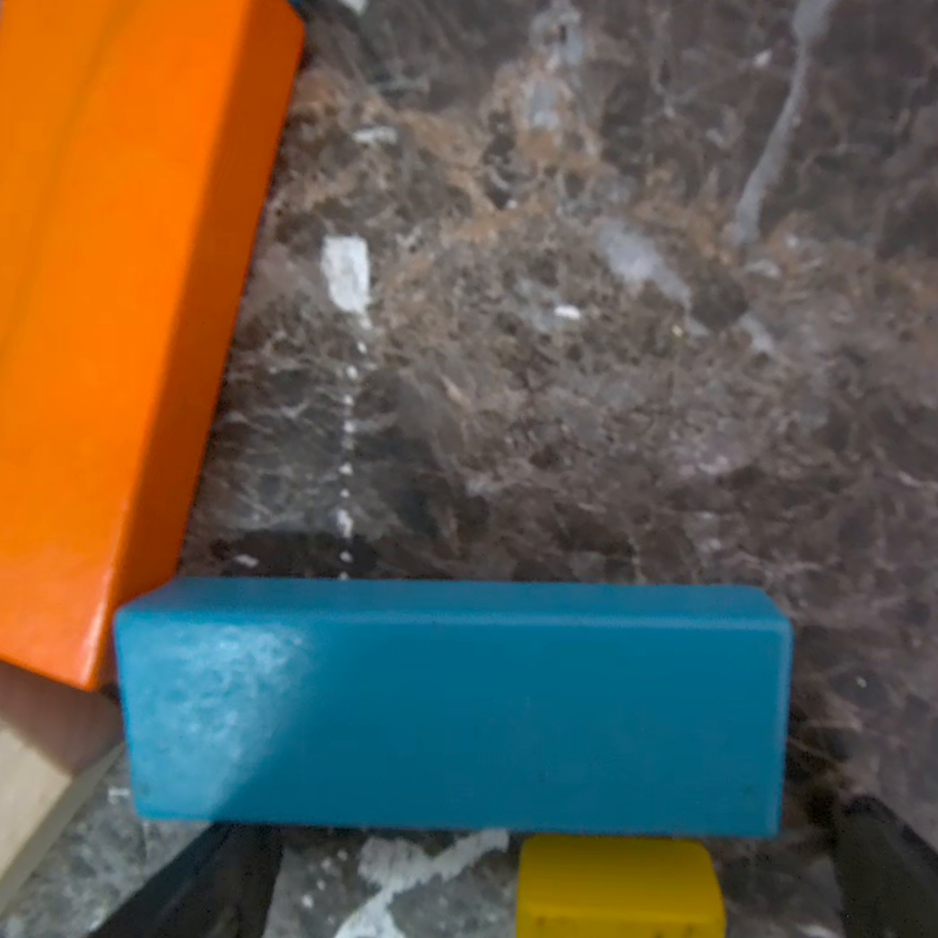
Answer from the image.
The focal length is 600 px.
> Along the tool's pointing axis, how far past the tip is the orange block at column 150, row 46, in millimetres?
21 mm
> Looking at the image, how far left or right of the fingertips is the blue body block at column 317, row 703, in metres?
0.03 m left
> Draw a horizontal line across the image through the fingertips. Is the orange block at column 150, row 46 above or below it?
above
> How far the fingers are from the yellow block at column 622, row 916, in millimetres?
15 mm
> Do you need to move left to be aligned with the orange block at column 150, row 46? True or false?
true
